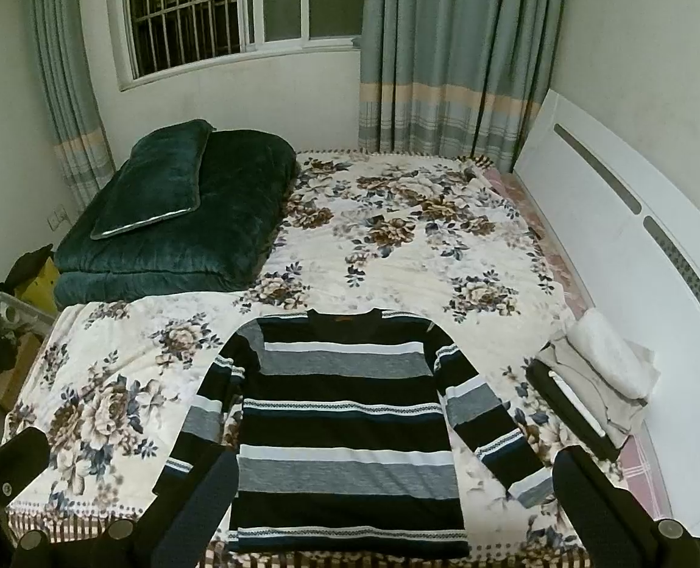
Operator: Straight-line distance, the striped long-sleeved sweater at [347, 432] to the white headboard at [673, 304]?
Robot: The estimated distance from the white headboard at [673, 304] to the striped long-sleeved sweater at [347, 432] is 33.4 in.
Operator: distance camera the white headboard at [673, 304]
Robot: Looking through the camera, the white headboard at [673, 304] is about 26.3 in away.
Operator: Measure how far pixel [122, 496] and pixel [456, 145] are from each other.
Robot: The 3D distance between pixel [122, 496] and pixel [456, 145] comes to 74.7 in.
Operator: Give the range difference of pixel [456, 145] relative to the striped long-sleeved sweater at [347, 432].
Robot: From the camera, pixel [456, 145] is more distant than the striped long-sleeved sweater at [347, 432] by 40.0 in.
Operator: How far does the camera sit from pixel [583, 131]?
Robot: The camera sees pixel [583, 131] at a depth of 44.0 in.
Operator: So how far away from us is pixel [321, 338] in this picture?
Robot: In camera coordinates, pixel [321, 338] has a depth of 35.5 in.
Operator: Order pixel [122, 496] and pixel [518, 143] by distance to the camera: which is closest?
Robot: Of pixel [122, 496] and pixel [518, 143], nearest the camera position is pixel [122, 496].
Operator: Give me the depth of pixel [252, 562].
Robot: Pixel [252, 562] sits 20.6 in from the camera.
